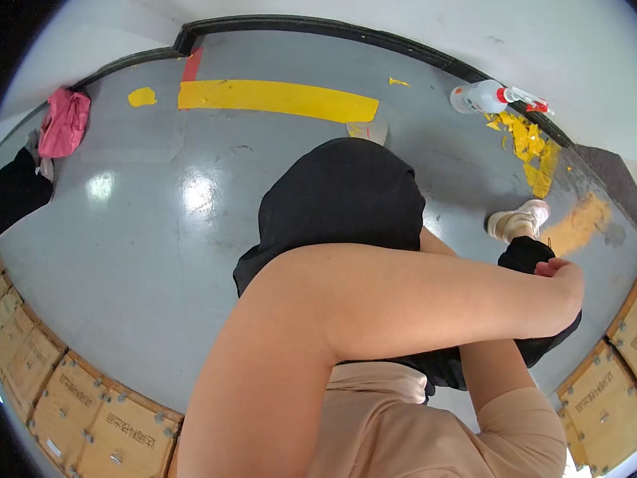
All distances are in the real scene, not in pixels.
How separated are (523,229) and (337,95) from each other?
57.7 centimetres

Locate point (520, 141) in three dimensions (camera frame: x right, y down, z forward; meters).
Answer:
(0.553, -0.293, 0.470)

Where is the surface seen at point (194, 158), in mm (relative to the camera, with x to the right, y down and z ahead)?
(-341, -221, 580)

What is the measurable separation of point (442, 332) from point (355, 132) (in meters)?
0.503

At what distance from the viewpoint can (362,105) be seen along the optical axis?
49.7cm

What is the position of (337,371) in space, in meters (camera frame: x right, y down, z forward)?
(0.023, 0.184, 0.305)

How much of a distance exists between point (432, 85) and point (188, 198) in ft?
2.315

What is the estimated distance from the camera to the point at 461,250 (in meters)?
0.608

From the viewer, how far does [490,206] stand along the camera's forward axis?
22.52 inches

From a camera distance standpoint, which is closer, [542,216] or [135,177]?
[542,216]

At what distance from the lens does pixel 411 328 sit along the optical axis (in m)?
0.114

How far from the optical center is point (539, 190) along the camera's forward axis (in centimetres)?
52.5

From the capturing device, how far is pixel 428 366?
0.340 m

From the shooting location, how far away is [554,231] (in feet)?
1.881

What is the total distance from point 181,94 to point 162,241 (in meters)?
0.462

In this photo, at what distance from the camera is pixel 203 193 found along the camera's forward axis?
0.622 m

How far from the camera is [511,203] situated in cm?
55.9

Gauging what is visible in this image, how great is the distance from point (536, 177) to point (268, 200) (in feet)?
2.551

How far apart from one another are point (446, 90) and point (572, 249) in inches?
32.49
